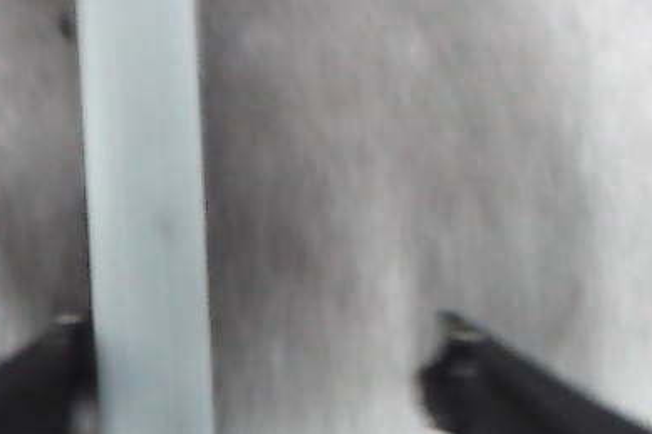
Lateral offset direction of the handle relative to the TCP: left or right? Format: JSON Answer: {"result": "left"}
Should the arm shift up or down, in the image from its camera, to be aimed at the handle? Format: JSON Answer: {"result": "up"}
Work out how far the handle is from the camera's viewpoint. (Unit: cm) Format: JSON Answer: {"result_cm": 12.0}
